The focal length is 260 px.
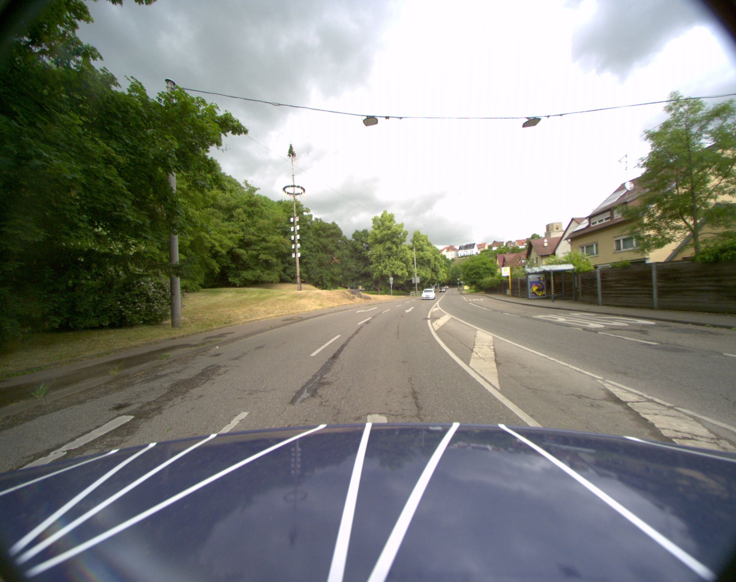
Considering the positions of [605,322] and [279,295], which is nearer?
[605,322]

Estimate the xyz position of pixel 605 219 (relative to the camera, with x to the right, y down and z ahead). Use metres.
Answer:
(23.84, -7.45, 26.07)

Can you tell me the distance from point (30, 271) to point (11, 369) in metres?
2.77

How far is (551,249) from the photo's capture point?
155ft

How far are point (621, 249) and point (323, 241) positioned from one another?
1934 inches

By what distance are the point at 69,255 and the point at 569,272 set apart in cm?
2585

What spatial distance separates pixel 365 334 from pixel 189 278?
21.0ft

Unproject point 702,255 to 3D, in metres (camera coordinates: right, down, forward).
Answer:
(12.29, -1.40, 9.54)

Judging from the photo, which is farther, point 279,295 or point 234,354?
point 279,295

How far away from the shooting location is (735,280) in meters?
8.71

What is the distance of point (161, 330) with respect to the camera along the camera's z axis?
10.4 m

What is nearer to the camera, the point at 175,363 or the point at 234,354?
the point at 175,363

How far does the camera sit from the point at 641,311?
11.8 m

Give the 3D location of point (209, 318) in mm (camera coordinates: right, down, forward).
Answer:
(-8074, 1228, 13073)

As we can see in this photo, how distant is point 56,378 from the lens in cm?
535

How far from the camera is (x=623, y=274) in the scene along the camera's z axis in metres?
12.9

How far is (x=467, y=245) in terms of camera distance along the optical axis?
121ft

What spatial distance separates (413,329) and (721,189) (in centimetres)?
1170

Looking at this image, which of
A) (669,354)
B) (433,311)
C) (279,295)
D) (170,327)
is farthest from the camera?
(279,295)

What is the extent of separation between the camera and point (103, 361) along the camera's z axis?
6601 millimetres

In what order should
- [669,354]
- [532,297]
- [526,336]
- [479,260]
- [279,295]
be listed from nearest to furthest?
1. [669,354]
2. [526,336]
3. [532,297]
4. [279,295]
5. [479,260]

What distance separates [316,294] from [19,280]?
2143 centimetres

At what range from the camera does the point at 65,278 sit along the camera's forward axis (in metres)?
6.73
